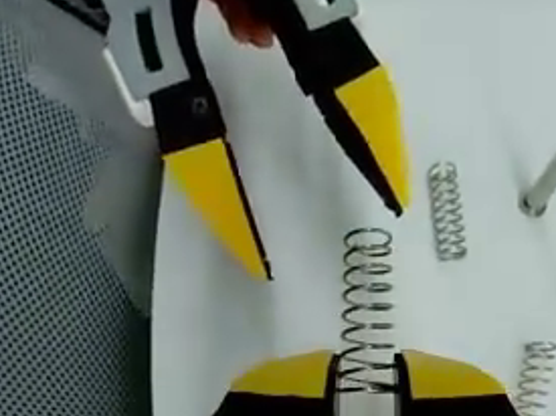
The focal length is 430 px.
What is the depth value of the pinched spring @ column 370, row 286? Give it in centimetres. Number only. 20.4
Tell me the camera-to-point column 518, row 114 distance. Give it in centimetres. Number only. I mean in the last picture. 24.1
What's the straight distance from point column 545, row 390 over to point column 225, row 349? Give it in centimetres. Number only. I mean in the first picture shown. 15.6
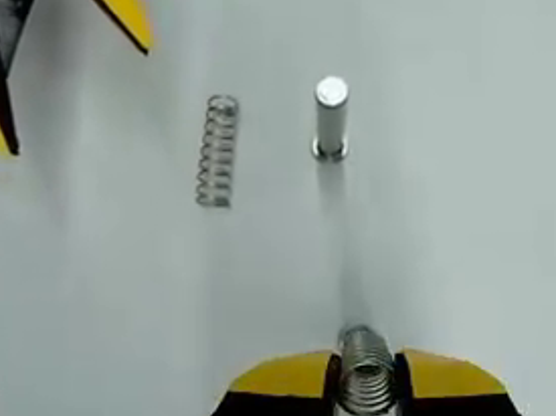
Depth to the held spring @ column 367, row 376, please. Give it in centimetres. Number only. 11.7
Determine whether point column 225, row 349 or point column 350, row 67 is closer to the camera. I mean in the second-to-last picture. point column 350, row 67
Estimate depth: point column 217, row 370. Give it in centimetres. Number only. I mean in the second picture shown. 18.1
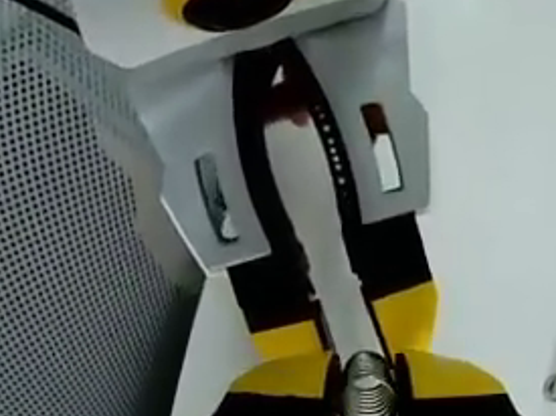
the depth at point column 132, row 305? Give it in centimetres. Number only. 23.4
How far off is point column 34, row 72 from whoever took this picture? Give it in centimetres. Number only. 15.9
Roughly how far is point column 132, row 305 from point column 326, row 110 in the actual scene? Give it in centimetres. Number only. 17.3
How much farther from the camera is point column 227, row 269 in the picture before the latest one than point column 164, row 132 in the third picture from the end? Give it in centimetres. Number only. 5.9
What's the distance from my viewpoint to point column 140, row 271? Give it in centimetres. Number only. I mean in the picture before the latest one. 19.6
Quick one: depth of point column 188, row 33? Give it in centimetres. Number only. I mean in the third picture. 8.3
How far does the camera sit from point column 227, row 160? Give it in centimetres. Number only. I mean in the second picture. 20.3
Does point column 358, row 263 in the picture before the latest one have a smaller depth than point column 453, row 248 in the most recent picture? yes
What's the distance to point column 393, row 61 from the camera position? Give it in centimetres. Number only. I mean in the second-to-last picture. 20.8
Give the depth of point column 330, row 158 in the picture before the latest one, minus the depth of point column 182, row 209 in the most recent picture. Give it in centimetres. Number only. 7.2
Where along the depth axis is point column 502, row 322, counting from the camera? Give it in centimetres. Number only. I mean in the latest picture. 21.1
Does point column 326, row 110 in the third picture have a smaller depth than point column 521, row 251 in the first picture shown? yes
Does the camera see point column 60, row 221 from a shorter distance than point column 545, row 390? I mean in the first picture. no
